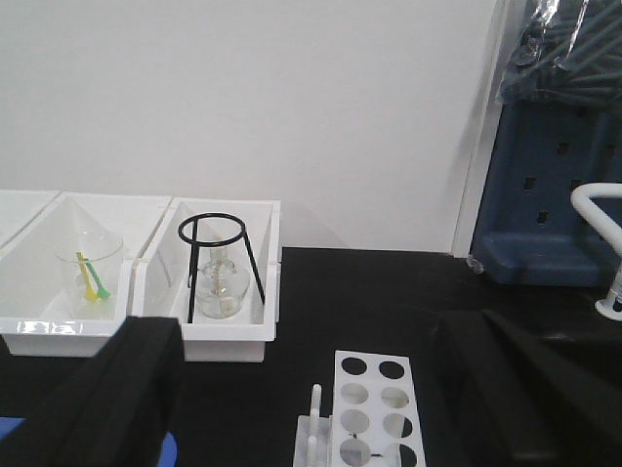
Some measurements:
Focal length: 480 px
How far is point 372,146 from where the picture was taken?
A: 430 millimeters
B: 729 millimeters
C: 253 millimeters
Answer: B
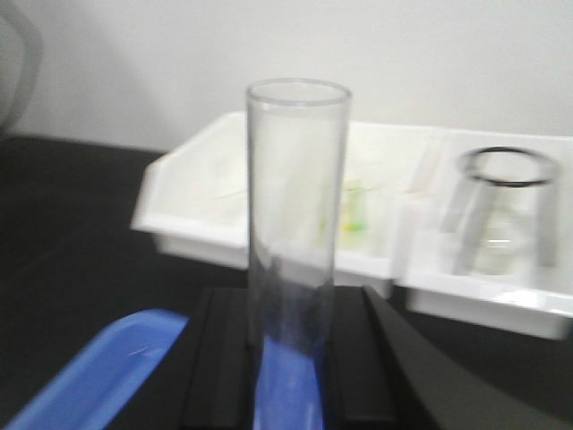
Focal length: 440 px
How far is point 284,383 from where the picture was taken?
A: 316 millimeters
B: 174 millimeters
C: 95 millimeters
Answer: C
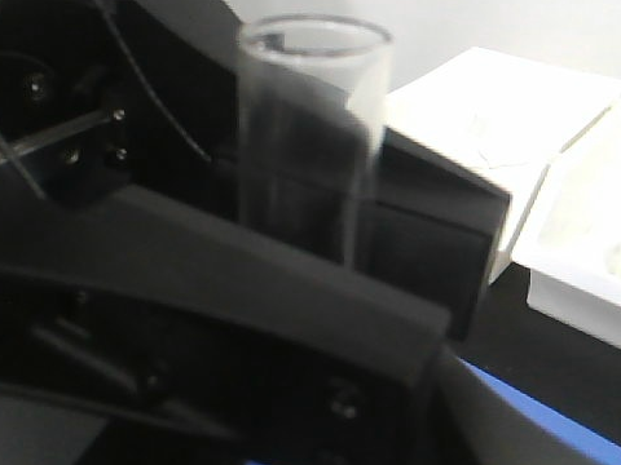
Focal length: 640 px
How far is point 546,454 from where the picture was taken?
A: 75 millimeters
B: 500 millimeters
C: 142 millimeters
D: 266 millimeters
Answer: A
